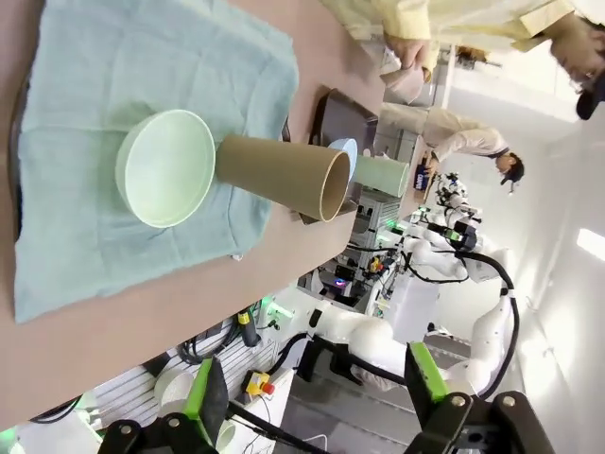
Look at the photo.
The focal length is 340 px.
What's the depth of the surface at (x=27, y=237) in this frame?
Approximately 0.231 meters

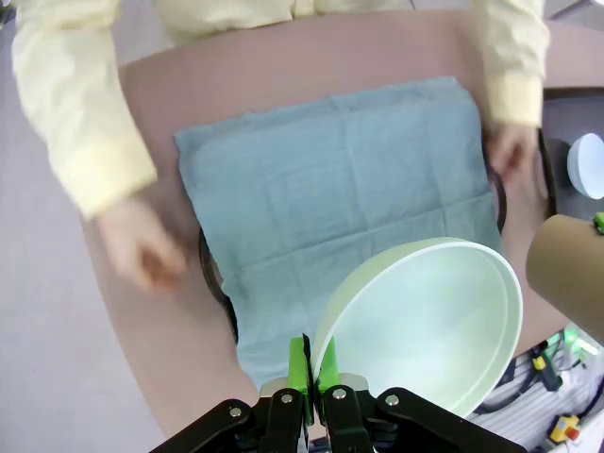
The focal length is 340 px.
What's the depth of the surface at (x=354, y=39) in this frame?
Approximately 0.422 meters

